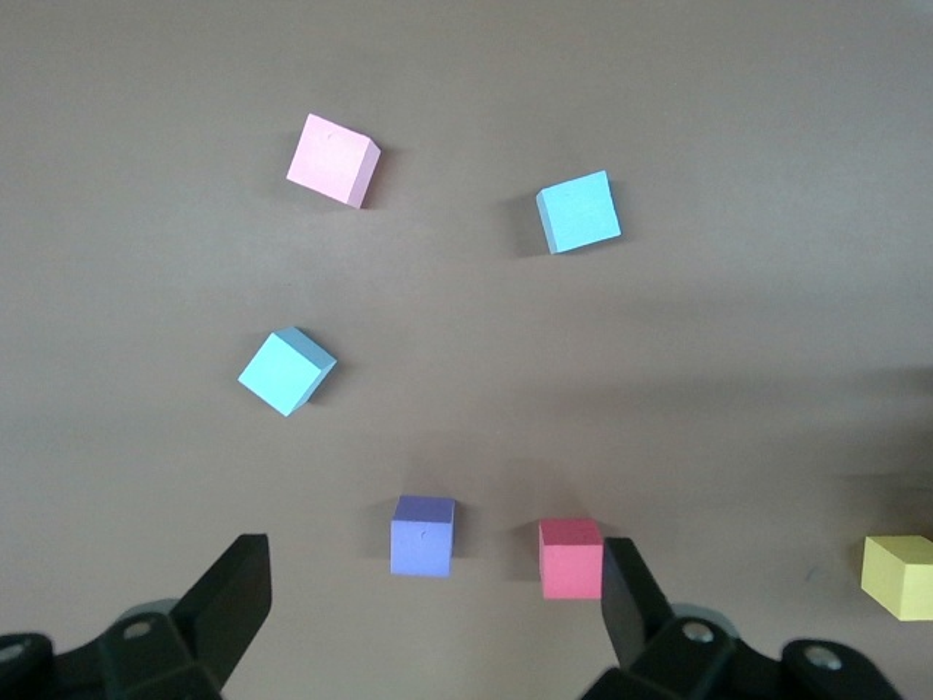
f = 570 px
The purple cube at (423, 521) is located forty-two centimetres from the end effector's fingertips.
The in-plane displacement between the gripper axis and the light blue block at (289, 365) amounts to seventeen centimetres to the left and two centimetres up.
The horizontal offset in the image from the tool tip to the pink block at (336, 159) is eleven centimetres to the left.
